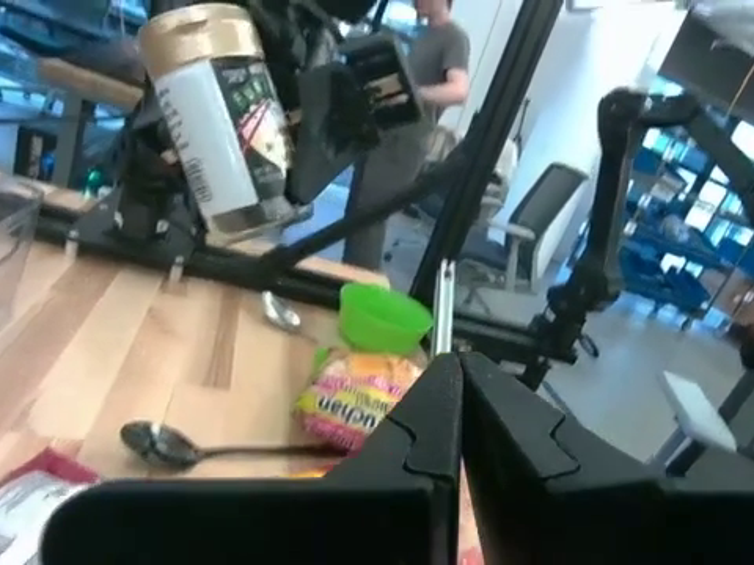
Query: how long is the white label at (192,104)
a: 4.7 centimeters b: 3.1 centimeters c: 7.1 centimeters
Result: c: 7.1 centimeters
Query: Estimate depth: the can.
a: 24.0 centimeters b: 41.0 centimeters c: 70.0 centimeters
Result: a: 24.0 centimeters
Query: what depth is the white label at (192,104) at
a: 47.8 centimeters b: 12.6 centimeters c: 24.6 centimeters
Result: c: 24.6 centimeters
